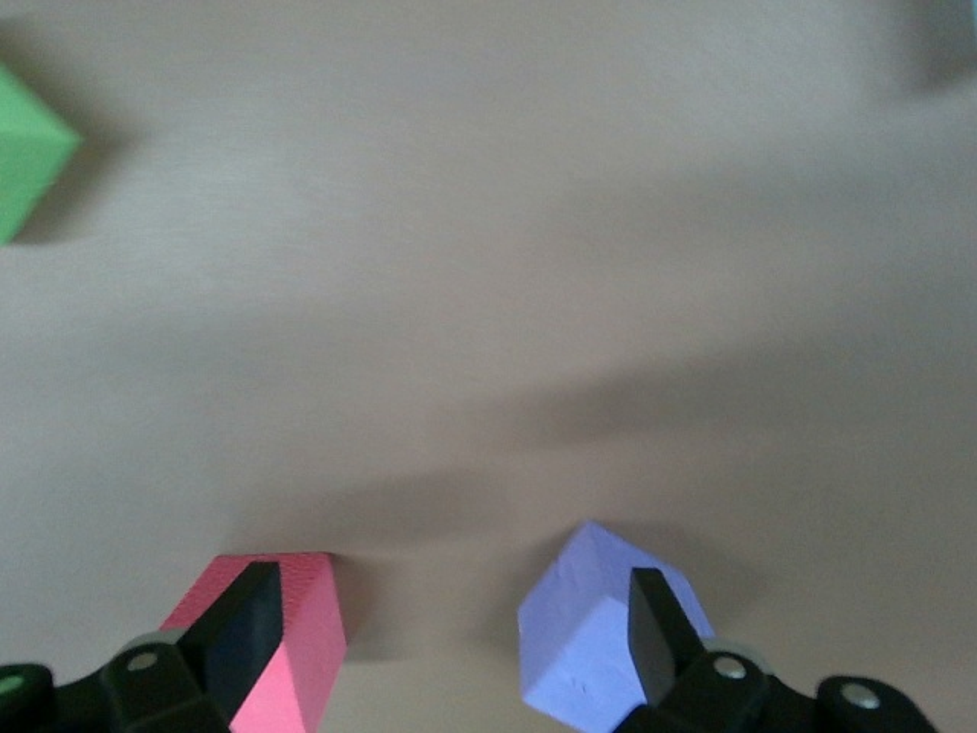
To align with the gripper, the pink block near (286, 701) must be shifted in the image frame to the right.
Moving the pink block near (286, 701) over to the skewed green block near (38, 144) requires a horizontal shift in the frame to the left.
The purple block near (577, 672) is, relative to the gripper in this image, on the right.
